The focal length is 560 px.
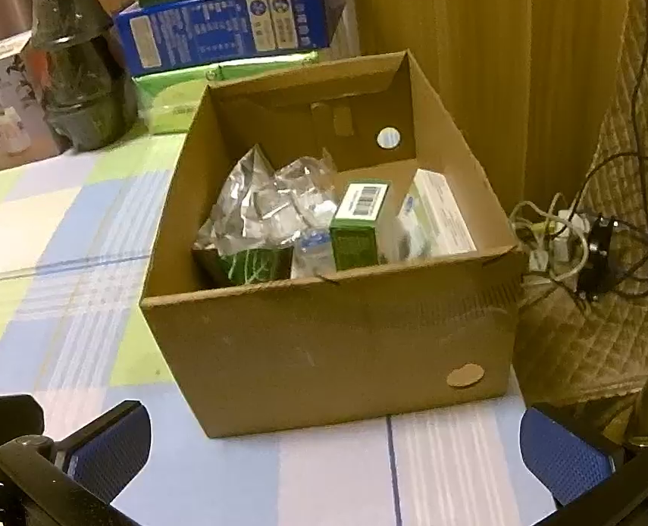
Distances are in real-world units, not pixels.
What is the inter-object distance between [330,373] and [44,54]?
671 millimetres

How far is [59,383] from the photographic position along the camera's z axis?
17.42 inches

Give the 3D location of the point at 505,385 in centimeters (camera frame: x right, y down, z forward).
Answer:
(12.1, 8.2, 36.1)

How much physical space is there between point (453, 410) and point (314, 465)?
0.101 m

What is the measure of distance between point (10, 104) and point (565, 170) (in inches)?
40.11

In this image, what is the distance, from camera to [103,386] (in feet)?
1.424

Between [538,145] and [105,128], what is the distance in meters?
0.780

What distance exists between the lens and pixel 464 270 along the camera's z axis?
29.7cm

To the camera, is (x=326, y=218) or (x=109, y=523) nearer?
(x=109, y=523)

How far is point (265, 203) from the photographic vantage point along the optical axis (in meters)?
0.497

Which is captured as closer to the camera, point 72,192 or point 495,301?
point 495,301

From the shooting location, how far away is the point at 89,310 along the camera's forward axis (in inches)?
20.23

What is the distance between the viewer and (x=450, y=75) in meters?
0.928

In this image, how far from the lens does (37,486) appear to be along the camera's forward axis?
0.071m

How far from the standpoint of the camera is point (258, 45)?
67.9 centimetres

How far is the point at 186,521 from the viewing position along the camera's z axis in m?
0.331

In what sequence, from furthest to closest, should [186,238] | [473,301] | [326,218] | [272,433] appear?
1. [326,218]
2. [186,238]
3. [272,433]
4. [473,301]

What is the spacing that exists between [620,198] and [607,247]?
0.086 metres

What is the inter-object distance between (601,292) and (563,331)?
0.109 m

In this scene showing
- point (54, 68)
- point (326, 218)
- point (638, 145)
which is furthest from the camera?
point (638, 145)

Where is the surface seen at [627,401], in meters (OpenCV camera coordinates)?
(0.413, 0.188, 0.680)

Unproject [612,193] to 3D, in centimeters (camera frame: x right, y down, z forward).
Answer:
(49.2, -12.0, 87.9)

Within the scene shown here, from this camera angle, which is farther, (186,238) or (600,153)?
(600,153)
